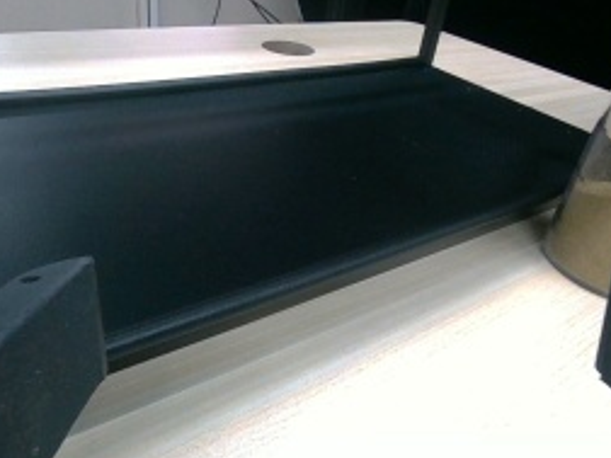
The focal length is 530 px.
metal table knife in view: 0
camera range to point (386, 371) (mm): 138
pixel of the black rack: (158, 185)
